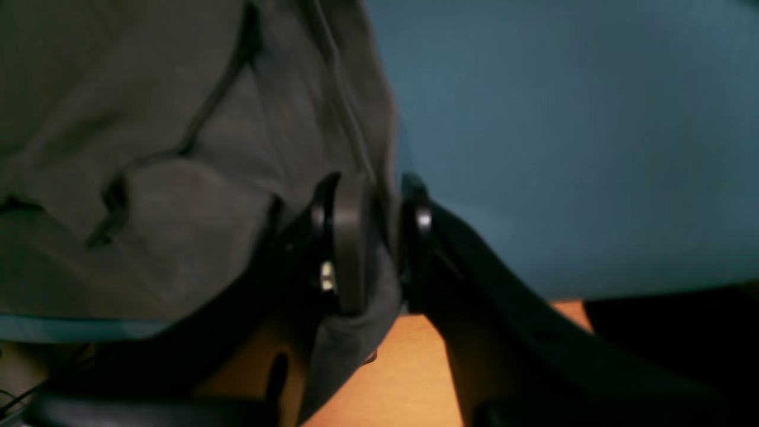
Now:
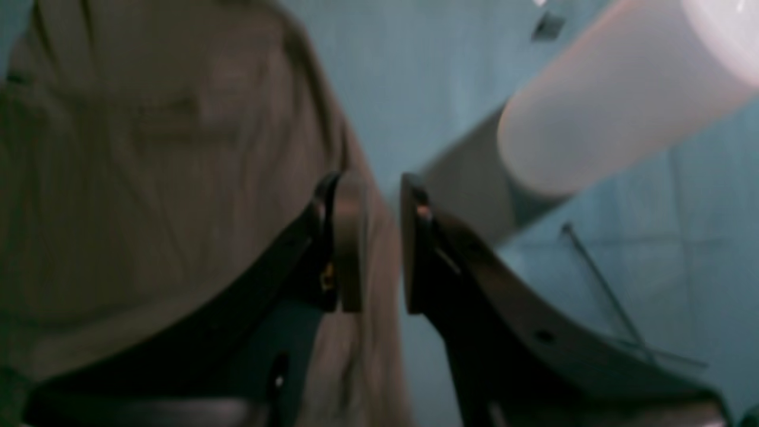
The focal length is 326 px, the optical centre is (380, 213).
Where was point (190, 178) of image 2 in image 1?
out of view
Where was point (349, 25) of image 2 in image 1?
out of view
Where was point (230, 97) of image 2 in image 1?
out of view
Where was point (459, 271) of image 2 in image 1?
on the gripper
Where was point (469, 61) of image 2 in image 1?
out of view
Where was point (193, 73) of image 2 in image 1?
out of view
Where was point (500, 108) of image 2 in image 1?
out of view
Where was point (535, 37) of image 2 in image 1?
out of view
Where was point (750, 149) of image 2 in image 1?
out of view
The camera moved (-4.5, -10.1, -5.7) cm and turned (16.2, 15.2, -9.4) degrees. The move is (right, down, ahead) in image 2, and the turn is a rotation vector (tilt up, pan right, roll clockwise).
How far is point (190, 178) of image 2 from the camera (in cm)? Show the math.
In image 1: out of view, so can't triangulate
Depth by eye ≈ 21.7 cm
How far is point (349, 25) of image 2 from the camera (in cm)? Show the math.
In image 1: out of view, so can't triangulate
Depth by eye ≈ 22.8 cm
